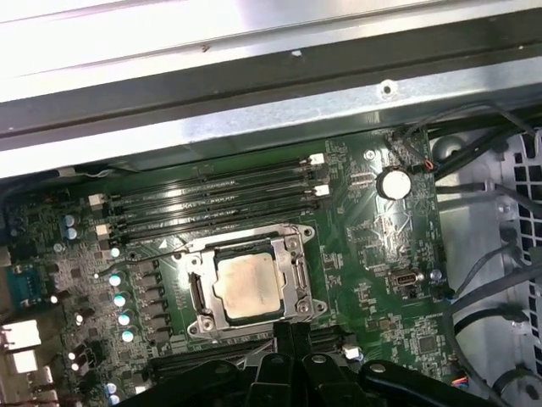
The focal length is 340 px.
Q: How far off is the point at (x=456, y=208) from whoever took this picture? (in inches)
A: approximately 10.0 in
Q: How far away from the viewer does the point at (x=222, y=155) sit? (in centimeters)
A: approximately 23.0 cm
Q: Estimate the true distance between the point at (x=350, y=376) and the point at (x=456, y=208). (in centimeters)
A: approximately 19.7 cm
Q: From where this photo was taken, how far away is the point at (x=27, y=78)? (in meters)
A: approximately 0.247 m
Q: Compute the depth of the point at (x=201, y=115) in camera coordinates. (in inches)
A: approximately 3.4 in
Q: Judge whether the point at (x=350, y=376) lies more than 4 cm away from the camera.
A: yes
